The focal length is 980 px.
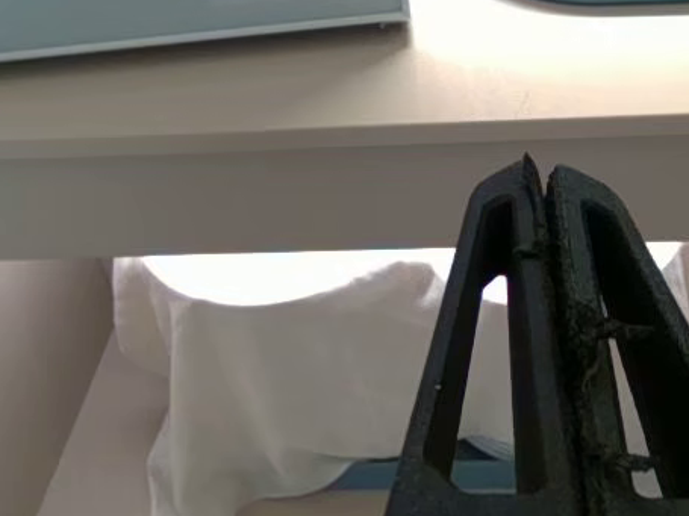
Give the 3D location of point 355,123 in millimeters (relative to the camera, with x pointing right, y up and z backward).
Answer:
(7, 78, -569)

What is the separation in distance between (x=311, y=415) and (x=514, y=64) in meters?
0.413

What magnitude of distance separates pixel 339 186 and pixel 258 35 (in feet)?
0.419

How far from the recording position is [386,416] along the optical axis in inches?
34.55

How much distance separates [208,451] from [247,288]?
0.173 m

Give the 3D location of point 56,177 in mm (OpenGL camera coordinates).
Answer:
(-171, 49, -615)

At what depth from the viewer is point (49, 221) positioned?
0.642 m

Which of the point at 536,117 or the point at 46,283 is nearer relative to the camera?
the point at 536,117

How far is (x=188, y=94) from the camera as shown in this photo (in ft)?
2.006

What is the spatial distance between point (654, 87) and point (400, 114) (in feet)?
0.491

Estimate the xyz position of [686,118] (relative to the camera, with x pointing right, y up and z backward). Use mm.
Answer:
(193, 79, -536)

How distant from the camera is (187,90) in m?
0.615

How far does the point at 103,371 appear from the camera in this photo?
1.122 metres

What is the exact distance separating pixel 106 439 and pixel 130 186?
20.04 inches

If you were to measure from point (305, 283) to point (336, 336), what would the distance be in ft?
0.172

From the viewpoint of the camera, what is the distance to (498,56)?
60.1 cm

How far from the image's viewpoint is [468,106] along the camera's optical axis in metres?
0.566

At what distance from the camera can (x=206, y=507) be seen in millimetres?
937

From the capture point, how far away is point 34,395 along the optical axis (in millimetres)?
1003
